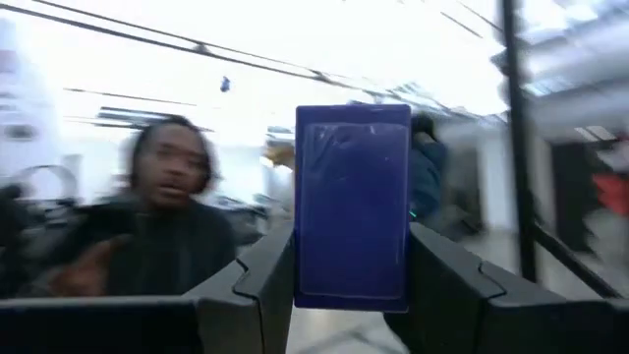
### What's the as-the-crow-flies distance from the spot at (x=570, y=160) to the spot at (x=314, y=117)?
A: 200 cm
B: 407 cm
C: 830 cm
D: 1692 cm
B

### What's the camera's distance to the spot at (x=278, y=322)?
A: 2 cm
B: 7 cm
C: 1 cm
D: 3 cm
B

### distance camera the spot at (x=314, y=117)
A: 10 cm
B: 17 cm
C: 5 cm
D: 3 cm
A

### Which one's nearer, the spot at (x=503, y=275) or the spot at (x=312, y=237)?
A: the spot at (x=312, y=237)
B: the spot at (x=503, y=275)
B

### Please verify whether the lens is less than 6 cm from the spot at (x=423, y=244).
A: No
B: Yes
A

